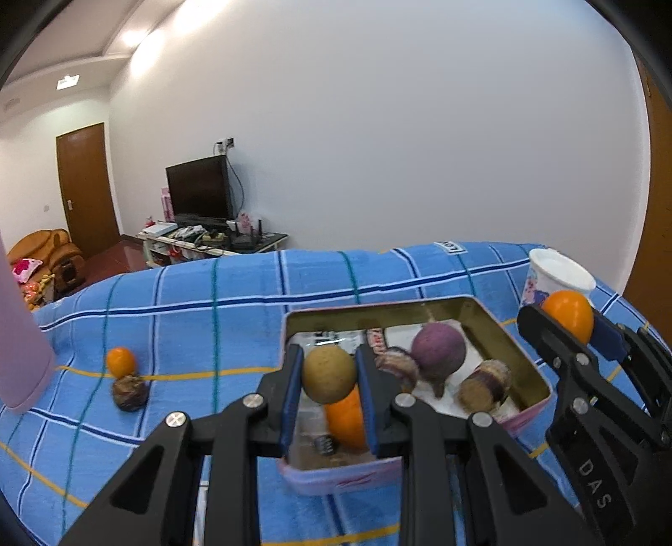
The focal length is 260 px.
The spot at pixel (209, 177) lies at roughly 148.2 cm from the camera.
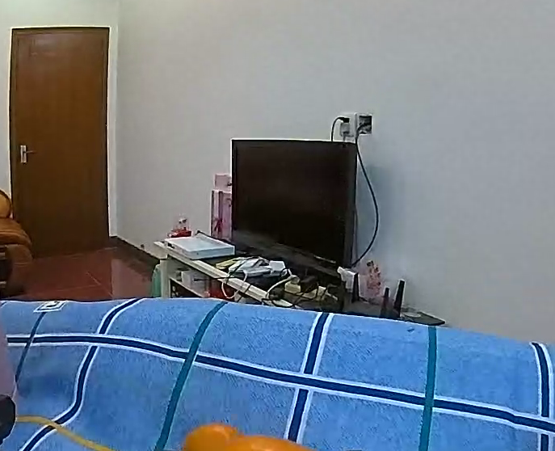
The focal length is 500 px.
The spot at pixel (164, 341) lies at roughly 33.2 cm from the camera.
